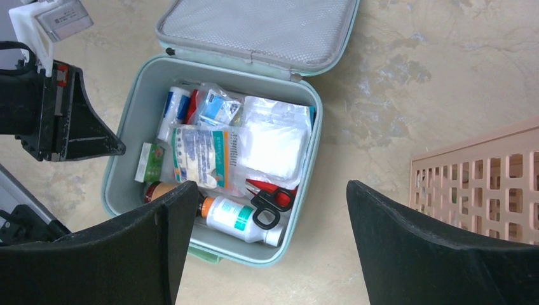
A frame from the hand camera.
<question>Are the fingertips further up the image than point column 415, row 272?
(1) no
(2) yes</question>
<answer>2</answer>
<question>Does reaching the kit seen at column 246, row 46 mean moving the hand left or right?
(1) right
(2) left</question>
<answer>2</answer>
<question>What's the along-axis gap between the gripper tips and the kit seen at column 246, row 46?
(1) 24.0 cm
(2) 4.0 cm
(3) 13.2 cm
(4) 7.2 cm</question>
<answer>1</answer>
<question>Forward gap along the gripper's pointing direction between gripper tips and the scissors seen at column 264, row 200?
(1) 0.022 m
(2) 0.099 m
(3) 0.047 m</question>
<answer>2</answer>
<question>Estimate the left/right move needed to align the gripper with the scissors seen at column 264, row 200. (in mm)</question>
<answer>11 mm left</answer>
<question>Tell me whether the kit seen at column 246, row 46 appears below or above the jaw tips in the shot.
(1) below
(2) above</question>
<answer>2</answer>
